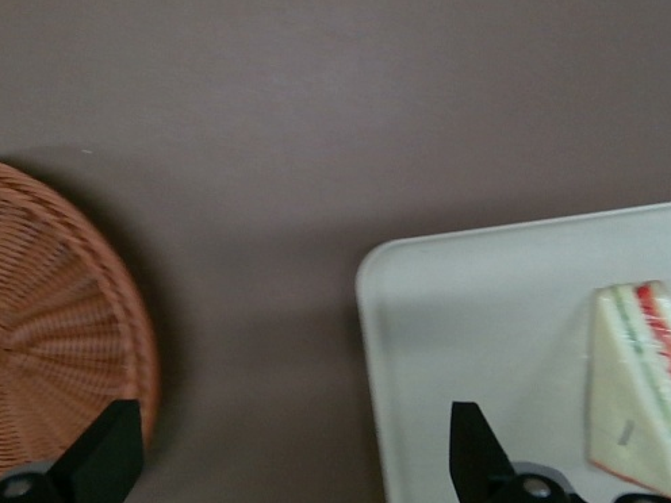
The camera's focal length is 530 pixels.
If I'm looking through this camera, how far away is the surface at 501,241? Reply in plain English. From where the picture was taken, the surface at 501,241 is about 38.0 cm away.
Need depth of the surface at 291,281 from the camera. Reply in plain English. The camera sees the surface at 291,281 at a depth of 39.5 cm.
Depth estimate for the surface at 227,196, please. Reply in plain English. From where the picture was taken, the surface at 227,196 is about 38.4 cm away.
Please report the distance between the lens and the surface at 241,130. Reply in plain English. The camera is separated from the surface at 241,130 by 37.4 cm.
